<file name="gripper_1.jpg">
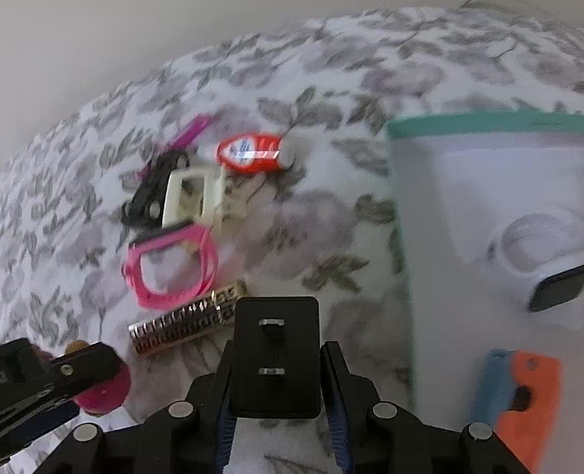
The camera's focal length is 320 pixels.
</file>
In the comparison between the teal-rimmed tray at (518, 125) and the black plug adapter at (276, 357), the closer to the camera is the black plug adapter.
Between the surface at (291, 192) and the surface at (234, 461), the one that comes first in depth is the surface at (234, 461).
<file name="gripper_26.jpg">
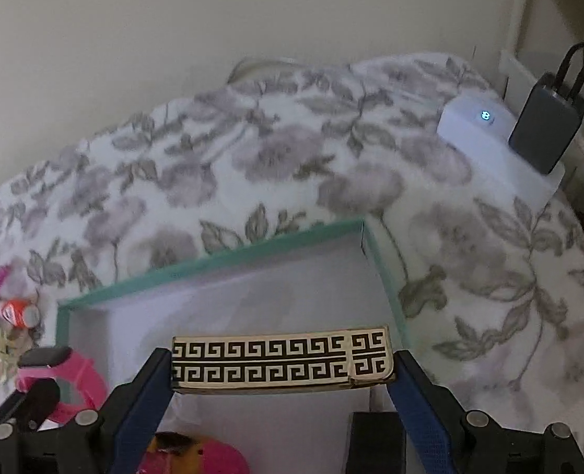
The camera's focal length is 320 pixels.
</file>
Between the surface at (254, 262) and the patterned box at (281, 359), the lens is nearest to the patterned box at (281, 359).
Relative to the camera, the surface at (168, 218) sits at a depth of twenty-five centimetres.
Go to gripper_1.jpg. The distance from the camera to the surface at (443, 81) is twenty-two centimetres.
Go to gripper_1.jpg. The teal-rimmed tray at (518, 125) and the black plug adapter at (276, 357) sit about nineteen centimetres from each other.
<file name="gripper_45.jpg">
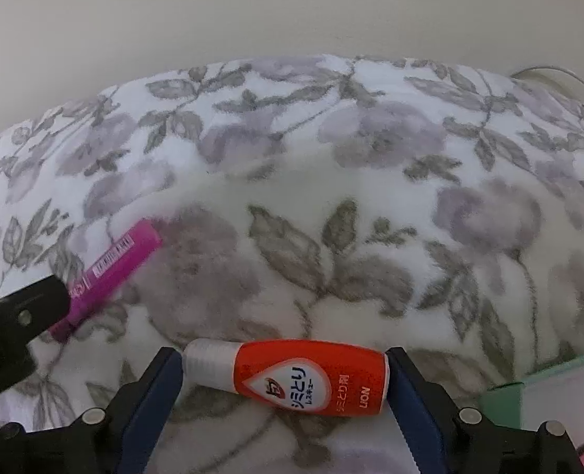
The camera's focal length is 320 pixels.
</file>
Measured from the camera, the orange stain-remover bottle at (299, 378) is ten centimetres away.
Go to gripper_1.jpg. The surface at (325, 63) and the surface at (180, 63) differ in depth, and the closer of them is the surface at (325, 63).
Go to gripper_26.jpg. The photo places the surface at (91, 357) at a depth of twenty centimetres.
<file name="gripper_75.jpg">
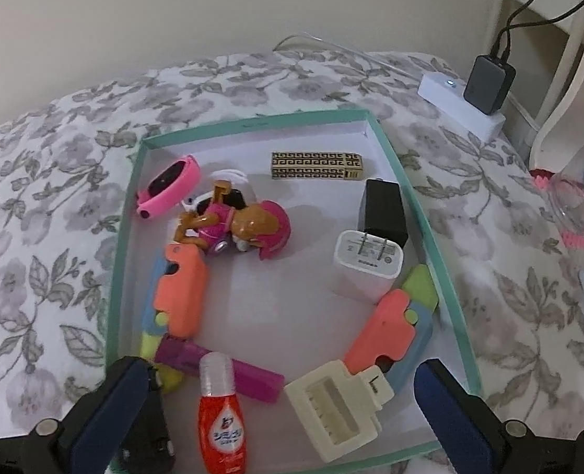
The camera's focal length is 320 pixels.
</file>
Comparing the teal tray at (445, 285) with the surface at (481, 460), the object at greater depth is the teal tray at (445, 285).
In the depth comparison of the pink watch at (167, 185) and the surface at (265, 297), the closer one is the surface at (265, 297).
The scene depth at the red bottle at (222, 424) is fifteen centimetres.
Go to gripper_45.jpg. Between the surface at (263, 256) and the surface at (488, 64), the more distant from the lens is the surface at (488, 64).
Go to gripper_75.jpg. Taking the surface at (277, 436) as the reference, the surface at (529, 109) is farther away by nineteen centimetres.
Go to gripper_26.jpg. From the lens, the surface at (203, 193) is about twenty-six centimetres away.
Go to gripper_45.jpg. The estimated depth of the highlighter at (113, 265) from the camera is fourteen centimetres.
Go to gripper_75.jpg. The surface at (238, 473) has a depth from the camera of fourteen centimetres.
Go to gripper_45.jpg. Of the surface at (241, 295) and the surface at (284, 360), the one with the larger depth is the surface at (241, 295).
